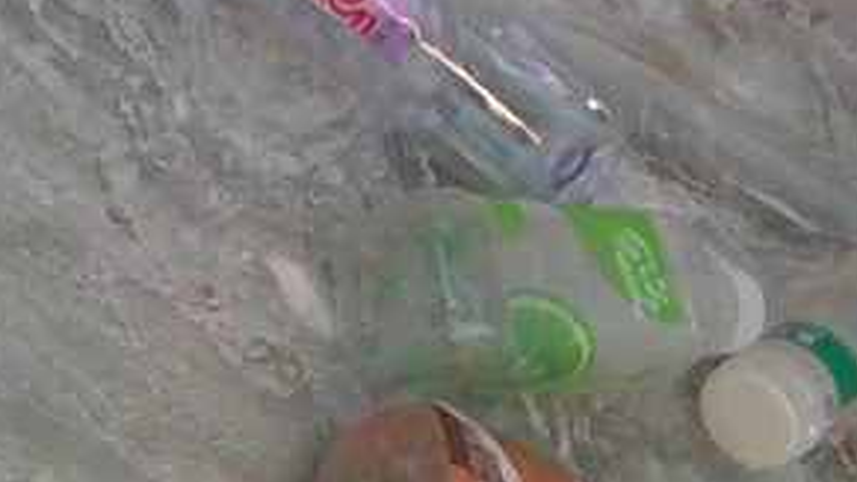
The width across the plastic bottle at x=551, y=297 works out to 56 mm.
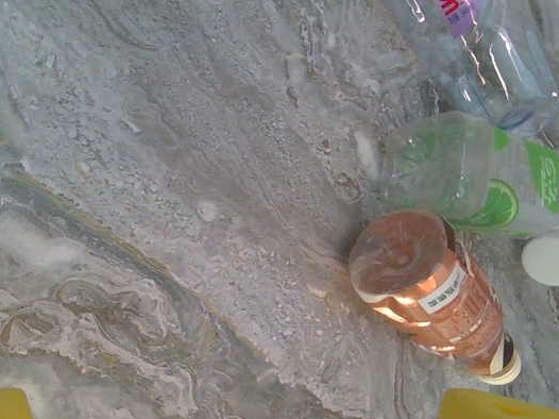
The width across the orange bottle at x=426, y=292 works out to 53 mm.
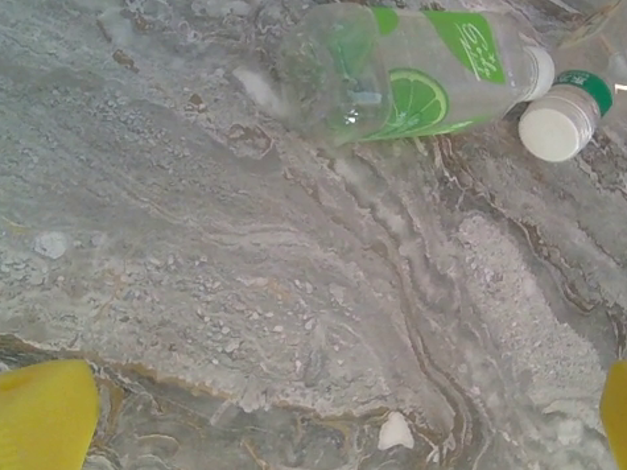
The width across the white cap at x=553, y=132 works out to 39 mm.
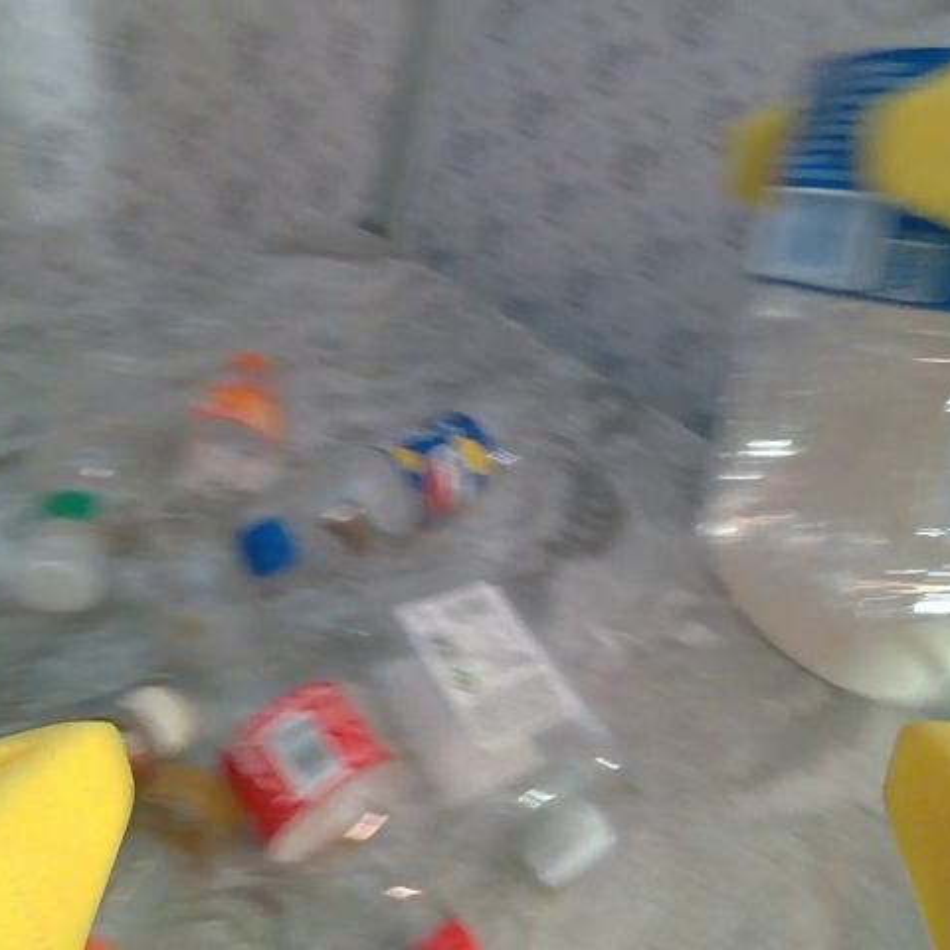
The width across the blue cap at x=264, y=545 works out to 32 mm.
